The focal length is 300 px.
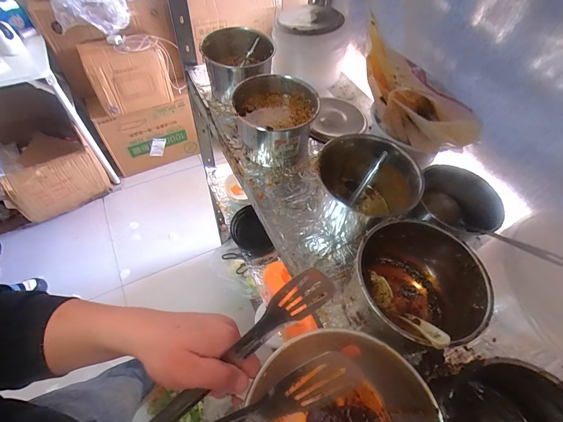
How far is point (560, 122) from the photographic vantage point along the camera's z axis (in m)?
0.41

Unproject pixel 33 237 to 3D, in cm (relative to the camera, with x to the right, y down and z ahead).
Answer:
(-122.6, 13.3, 146.2)

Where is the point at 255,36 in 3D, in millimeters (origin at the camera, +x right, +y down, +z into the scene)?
(-56, -375, 638)

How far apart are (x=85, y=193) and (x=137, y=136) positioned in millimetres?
392

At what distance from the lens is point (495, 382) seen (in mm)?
353

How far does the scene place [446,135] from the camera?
0.40 metres

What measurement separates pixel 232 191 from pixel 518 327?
2.489 feet

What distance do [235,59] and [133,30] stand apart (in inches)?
33.08

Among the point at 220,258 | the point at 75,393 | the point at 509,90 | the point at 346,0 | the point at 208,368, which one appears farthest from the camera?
the point at 220,258

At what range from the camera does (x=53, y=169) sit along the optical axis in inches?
50.63

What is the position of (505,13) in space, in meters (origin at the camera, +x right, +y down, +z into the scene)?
(0.317, -0.280, 0.420)

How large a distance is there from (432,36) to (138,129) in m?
1.44

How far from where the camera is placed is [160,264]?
4.845ft

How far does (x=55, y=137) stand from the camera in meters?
1.55

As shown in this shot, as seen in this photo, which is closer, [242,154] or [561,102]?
[561,102]

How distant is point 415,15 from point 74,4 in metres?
1.22

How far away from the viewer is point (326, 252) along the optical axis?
18.52 inches

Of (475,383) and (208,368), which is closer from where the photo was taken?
(208,368)

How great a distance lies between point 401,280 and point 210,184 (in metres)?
0.73

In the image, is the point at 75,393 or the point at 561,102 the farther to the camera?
the point at 75,393

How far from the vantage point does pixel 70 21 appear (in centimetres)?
117.3

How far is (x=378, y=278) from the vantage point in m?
0.44

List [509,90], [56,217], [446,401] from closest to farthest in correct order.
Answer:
1. [446,401]
2. [509,90]
3. [56,217]
